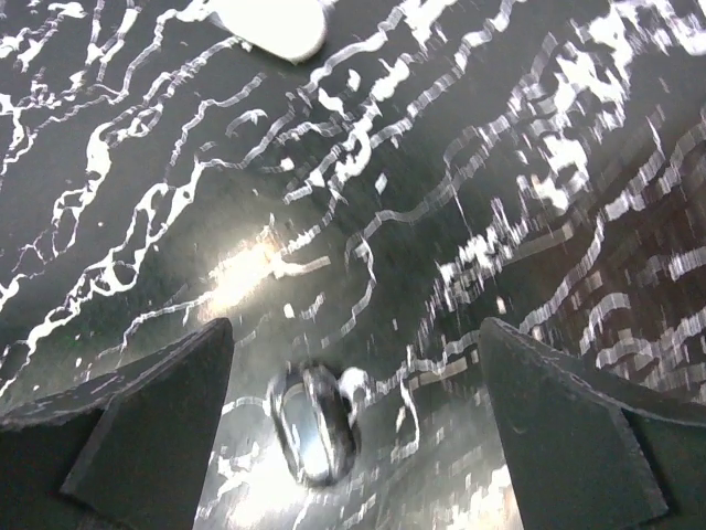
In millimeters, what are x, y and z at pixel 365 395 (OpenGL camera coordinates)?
(5, -74, -254)

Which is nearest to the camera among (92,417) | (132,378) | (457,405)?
(92,417)

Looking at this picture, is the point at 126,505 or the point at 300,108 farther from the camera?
the point at 300,108

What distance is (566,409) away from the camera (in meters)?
0.086

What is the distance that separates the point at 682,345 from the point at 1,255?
0.418 meters

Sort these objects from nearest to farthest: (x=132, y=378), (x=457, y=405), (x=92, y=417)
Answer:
(x=92, y=417)
(x=132, y=378)
(x=457, y=405)

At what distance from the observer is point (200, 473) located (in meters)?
0.119

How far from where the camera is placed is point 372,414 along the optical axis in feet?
0.829

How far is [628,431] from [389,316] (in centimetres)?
19.3

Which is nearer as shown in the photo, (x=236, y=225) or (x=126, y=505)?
(x=126, y=505)

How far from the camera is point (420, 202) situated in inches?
10.36

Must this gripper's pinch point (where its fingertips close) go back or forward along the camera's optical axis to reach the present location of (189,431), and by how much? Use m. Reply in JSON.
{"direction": "back", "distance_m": 0.039}

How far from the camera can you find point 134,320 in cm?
26.3

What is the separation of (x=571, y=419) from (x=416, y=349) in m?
0.172

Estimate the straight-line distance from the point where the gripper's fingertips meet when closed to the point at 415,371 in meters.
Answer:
0.118

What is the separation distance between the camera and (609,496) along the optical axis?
72 mm

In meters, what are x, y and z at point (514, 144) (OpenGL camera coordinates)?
(0.097, 0.077, -0.264)

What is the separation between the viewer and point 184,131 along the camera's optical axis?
0.894ft

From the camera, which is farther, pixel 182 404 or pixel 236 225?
pixel 236 225

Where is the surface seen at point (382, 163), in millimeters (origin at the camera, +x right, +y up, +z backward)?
(15, 65, -266)

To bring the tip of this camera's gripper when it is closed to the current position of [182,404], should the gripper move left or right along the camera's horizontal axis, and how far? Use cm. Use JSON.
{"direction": "left", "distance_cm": 4.2}

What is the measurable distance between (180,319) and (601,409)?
24.1cm

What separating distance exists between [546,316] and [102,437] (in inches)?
9.39

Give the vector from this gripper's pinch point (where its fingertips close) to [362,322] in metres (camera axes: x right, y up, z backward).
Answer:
(0.005, -0.012, -0.109)

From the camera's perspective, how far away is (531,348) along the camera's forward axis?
108 mm

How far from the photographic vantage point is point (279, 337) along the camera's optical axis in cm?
25.9

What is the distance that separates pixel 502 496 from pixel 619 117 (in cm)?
23.8
